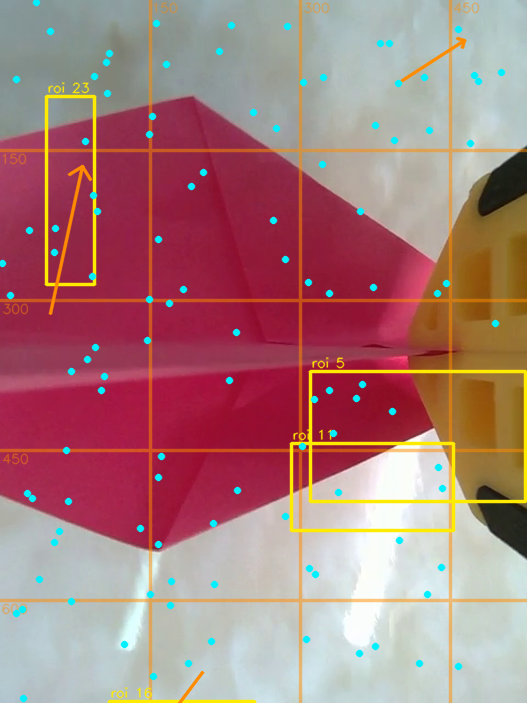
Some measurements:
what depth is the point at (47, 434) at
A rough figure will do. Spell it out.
ten centimetres
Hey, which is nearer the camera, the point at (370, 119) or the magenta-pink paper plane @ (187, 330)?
the magenta-pink paper plane @ (187, 330)
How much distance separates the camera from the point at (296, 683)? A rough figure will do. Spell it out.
thirteen centimetres
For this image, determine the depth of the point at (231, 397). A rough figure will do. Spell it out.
eleven centimetres
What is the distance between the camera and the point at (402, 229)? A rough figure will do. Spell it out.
fourteen centimetres
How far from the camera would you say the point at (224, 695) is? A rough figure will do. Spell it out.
twelve centimetres
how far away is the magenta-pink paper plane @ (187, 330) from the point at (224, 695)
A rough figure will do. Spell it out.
eleven centimetres
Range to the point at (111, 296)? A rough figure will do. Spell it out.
eleven centimetres
